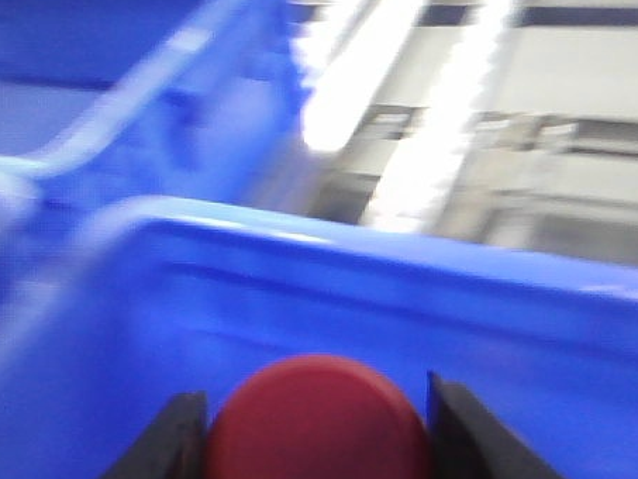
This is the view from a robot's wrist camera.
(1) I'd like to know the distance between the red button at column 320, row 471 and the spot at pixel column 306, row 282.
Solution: 7.9in
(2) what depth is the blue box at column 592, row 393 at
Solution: 11.0in
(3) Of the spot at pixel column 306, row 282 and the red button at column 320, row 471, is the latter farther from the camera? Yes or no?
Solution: No
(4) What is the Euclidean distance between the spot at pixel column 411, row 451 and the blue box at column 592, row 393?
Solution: 8.4in
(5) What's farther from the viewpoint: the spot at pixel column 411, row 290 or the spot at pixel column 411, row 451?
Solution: The spot at pixel column 411, row 290
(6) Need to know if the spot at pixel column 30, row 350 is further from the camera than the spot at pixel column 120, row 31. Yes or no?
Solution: No
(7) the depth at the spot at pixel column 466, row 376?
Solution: 11.8in
